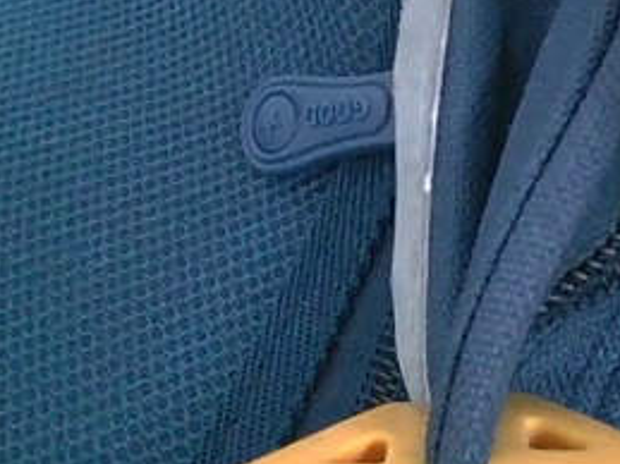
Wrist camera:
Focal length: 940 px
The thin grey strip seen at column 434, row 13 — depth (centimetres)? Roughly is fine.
12 cm from the camera.
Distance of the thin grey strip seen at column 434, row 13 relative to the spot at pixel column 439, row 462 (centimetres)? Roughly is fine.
Somewhere around 6 cm.
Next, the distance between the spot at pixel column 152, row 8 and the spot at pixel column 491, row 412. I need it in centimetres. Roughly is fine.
Approximately 10 cm.
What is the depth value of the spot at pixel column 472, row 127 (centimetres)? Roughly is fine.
11 cm, roughly.
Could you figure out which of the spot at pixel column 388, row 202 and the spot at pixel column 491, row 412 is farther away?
It would be the spot at pixel column 388, row 202.
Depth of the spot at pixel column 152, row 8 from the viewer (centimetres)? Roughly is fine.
Roughly 16 cm.
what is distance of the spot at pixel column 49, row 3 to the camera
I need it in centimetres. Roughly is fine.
Estimated at 16 cm.
